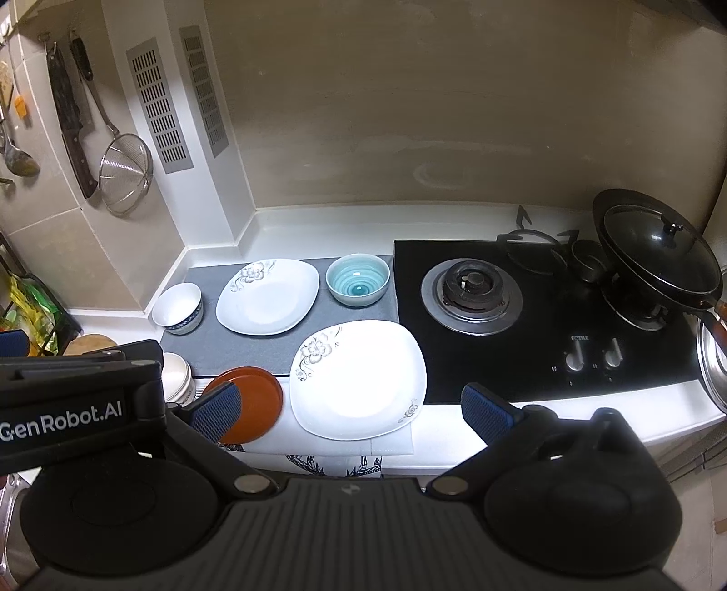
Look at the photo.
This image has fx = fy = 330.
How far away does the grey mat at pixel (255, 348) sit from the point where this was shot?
59.7 centimeters
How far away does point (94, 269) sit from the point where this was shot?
54.0 centimeters
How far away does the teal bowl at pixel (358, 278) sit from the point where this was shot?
68.0 centimeters
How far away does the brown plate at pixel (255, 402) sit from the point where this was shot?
50.9 centimeters
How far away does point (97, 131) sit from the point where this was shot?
41.9 centimeters
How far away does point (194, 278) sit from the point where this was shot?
74.0 centimeters
